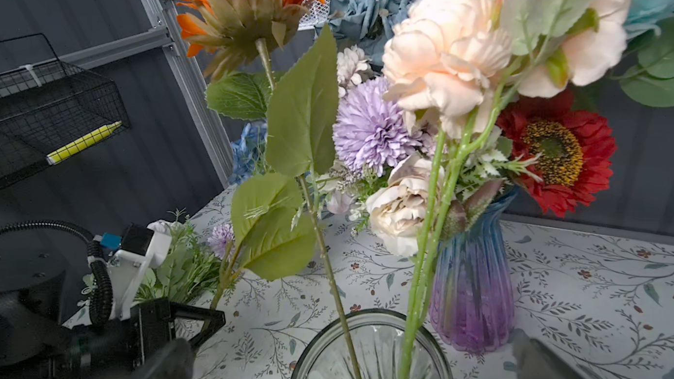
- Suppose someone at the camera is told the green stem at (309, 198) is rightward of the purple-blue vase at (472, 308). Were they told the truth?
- No
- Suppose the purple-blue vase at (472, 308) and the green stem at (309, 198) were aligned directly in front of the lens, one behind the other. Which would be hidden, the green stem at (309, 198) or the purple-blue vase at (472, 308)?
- The purple-blue vase
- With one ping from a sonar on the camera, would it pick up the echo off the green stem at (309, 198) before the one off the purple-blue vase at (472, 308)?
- Yes
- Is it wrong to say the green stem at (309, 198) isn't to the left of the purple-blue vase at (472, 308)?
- Yes
